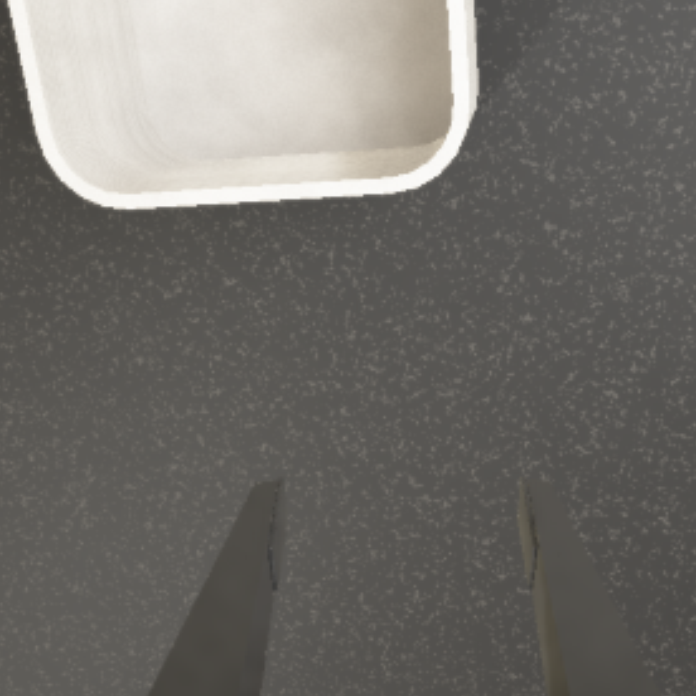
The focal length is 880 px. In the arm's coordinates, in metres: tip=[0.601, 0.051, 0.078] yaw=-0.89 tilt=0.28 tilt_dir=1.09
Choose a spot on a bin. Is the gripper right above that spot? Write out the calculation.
Bin: at (240, 26)
Going straight down, the gripper lands at: (457, 255)
Offset right in the picture ≈ -0.069 m
Offset up in the picture ≈ 0.072 m
Picture right, in the arm's axes = (cos(yaw), sin(yaw)) = (cos(-0.89), sin(-0.89)) = (0.629, -0.777)
Picture up, in the arm's axes = (-sin(yaw), cos(yaw)) = (0.777, 0.629)
Move = offset right × picture right + offset up × picture up = -0.069 × (0.629, -0.777) + 0.072 × (0.777, 0.629) = (0.013, 0.099) m
New position = tip + move = (0.601, 0.051) + (0.013, 0.099) = (0.614, 0.150) m
Length of the move = √(0.013² + 0.099²) = 0.100 m
Lined up (within 0.02 m)? 0.100 ≥ 0.02, so no
